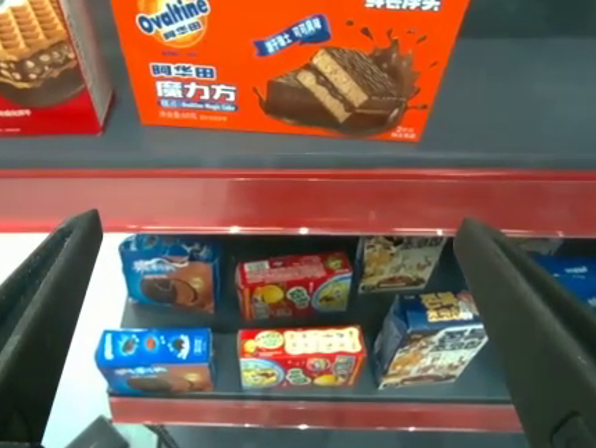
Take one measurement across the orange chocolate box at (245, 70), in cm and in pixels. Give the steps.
True span ≈ 15.2 cm
Opposite edges: (128, 70), (443, 70)
Span in the image = 443 - 128 = 315 px
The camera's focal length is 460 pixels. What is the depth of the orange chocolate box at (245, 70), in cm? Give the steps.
Distance = focal length * true span / span in the image = 460 * 15.2 / 315 = 22.2 cm
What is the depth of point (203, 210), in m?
0.254
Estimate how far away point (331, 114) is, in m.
0.235
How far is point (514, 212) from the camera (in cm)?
25.4
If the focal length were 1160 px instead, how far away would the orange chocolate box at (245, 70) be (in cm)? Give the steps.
Distance = focal length * true span / span in the image = 1160 * 15.2 / 315 = 56.0 cm
